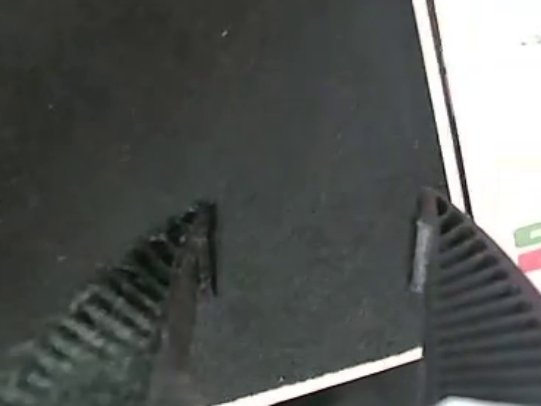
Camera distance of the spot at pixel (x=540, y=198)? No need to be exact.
190 mm
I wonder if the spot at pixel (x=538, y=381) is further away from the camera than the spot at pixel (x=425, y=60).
nope
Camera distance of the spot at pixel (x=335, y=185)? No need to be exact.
189 mm
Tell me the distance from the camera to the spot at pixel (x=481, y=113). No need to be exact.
175 mm
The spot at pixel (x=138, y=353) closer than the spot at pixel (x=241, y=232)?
yep
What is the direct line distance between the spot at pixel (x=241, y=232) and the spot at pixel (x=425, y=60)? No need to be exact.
73 mm
